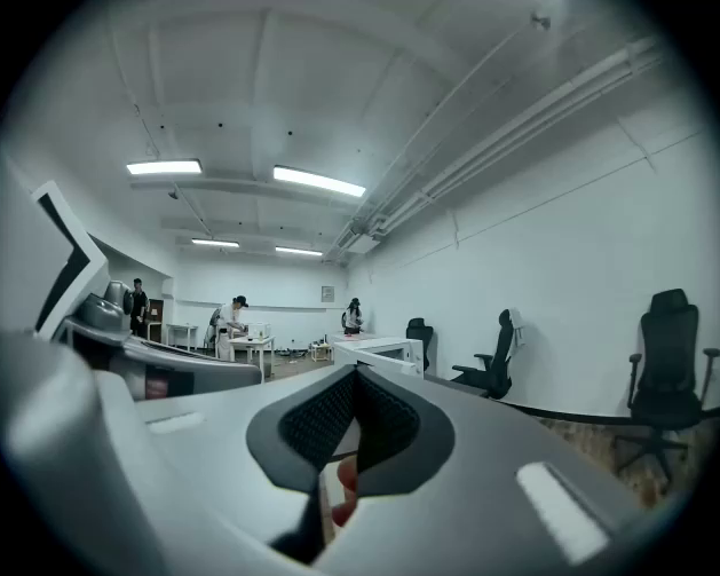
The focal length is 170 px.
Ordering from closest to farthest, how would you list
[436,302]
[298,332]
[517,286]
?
[517,286]
[436,302]
[298,332]

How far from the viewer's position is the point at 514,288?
151.5 centimetres

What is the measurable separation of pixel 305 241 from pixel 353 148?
2.948m

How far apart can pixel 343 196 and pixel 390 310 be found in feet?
8.335

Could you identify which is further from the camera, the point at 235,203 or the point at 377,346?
the point at 235,203

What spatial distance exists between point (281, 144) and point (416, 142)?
2.026 metres

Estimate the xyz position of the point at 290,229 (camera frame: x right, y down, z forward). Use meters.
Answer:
(-1.868, -1.559, 4.302)

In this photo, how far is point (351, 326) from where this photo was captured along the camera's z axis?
3832 millimetres

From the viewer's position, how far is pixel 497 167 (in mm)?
1583

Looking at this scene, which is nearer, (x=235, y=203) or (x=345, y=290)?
(x=235, y=203)

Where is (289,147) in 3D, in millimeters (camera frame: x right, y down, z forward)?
(-1087, -2155, 2090)

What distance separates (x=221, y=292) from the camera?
14.581ft

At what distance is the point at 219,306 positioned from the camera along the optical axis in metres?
4.394

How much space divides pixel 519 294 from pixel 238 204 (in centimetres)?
505.8

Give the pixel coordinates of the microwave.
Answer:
(376, 353)

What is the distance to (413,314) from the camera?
3.015 meters

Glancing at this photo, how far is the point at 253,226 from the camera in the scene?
157.67 inches

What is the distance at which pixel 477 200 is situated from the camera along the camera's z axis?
1.906 m
